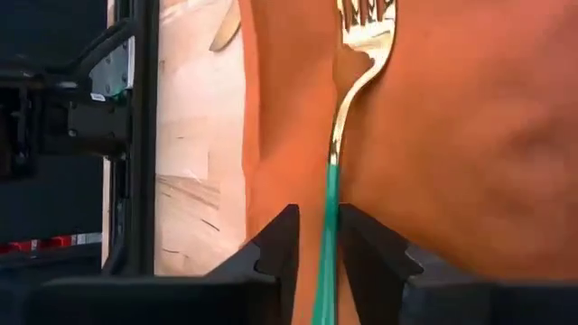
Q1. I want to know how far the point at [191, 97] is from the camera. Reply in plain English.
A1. The camera is separated from the point at [191, 97] by 22.6 cm.

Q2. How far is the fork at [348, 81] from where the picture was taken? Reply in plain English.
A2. From where the picture was taken, the fork at [348, 81] is about 11.6 cm away.

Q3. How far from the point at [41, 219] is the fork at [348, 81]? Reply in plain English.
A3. The straight-line distance between the fork at [348, 81] and the point at [41, 219] is 106.7 cm.

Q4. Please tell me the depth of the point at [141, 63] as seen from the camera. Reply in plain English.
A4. The point at [141, 63] lies at roughly 26.8 cm from the camera.

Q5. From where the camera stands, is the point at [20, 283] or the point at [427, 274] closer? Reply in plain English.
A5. Between the point at [20, 283] and the point at [427, 274], the lens is nearest to the point at [427, 274].

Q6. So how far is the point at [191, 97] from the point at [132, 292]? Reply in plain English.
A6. A string stretched from the point at [191, 97] to the point at [132, 292] would measure 21.1 cm.

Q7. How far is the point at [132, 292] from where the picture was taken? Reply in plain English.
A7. The range from the camera to the point at [132, 292] is 3.5 cm.

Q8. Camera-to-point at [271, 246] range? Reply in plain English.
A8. The distance between the lens and the point at [271, 246] is 7.1 cm.

